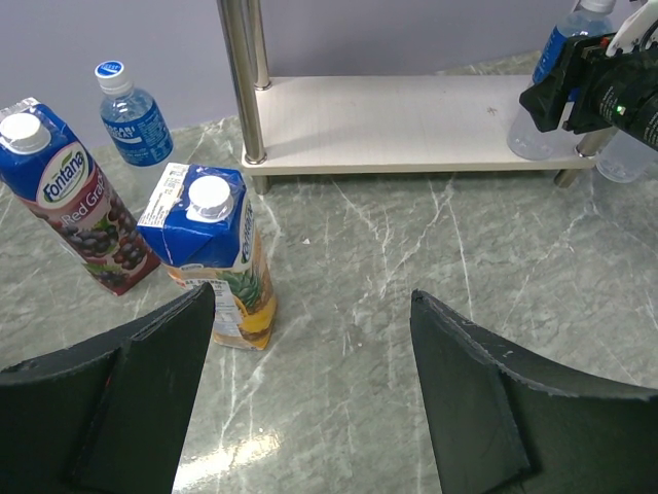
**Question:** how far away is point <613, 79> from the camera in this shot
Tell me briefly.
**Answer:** In camera coordinates, point <613, 79> has a depth of 390 millimeters.

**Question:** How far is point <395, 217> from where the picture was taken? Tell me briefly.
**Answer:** From the lens, point <395, 217> is about 576 millimeters away.

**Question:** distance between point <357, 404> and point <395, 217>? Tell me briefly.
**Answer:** The distance separating point <357, 404> and point <395, 217> is roughly 264 millimeters.

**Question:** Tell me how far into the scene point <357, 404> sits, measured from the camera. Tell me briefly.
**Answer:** By my estimate, point <357, 404> is 437 millimeters from the camera.

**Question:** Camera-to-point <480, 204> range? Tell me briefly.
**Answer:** Looking through the camera, point <480, 204> is about 593 millimeters away.

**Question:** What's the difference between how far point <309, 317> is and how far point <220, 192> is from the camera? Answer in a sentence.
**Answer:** Subtracting the depth of point <220, 192> from that of point <309, 317> gives 205 millimeters.

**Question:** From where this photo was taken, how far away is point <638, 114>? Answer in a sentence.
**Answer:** From where the picture was taken, point <638, 114> is about 371 millimeters away.

